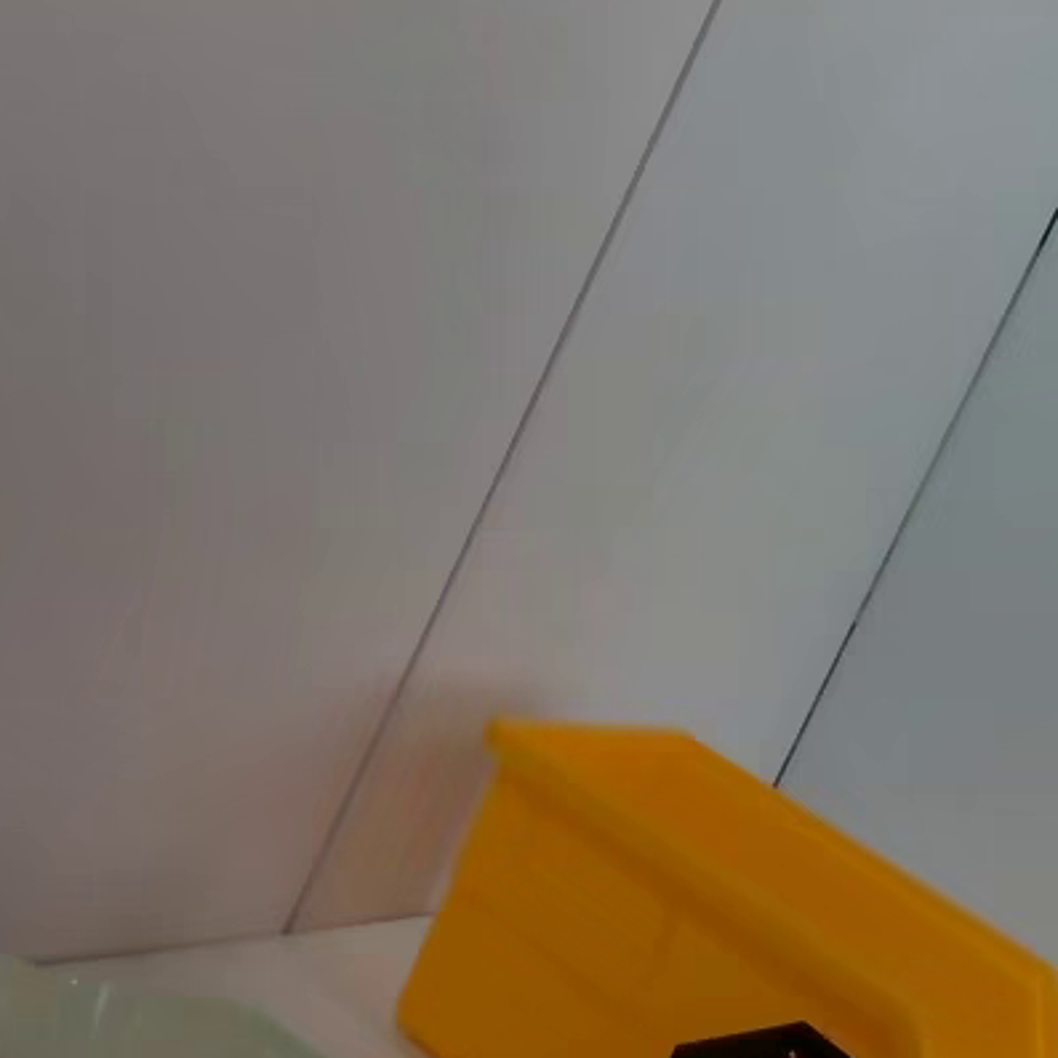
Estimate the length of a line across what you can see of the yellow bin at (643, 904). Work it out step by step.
Actual span ≈ 20.3 cm
Edges: (435, 923), (984, 923)
Apparent span = 984 - 435 = 549 px
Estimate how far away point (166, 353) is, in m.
0.46
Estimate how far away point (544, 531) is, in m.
0.65
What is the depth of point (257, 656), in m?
0.55
